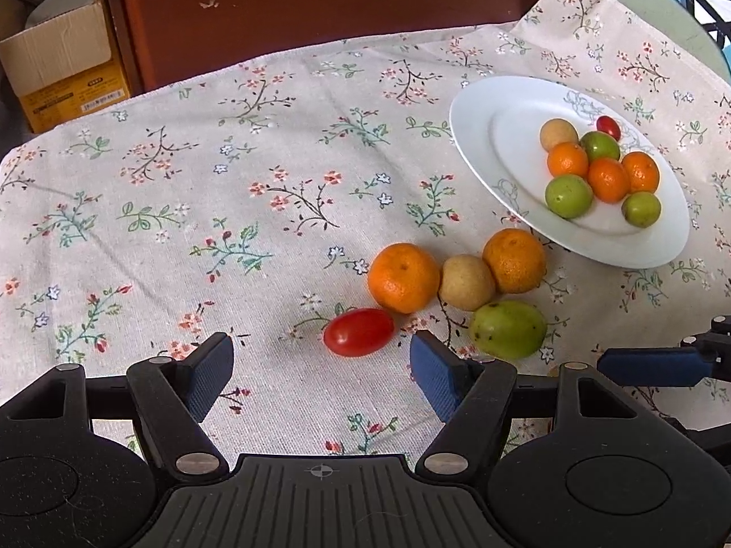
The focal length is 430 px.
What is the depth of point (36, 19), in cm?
43.6
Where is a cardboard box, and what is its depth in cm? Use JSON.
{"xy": [60, 67], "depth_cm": 35.9}
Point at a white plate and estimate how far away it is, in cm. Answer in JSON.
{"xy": [503, 129], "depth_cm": 28.9}
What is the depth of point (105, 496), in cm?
4.7
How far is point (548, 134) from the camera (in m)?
0.265
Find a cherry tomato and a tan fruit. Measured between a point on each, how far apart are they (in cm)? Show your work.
Cherry tomato: pixel (357, 332), depth ~ 17.6 cm
Tan fruit: pixel (466, 283), depth ~ 18.6 cm
Gap across the image ~ 5.5 cm
Depth gap = 18.6 - 17.6 = 1.0 cm
Distance = sqrt(gap across the image**2 + depth gap**2) = sqrt(5.5**2 + 1.0**2) = 5.6 cm
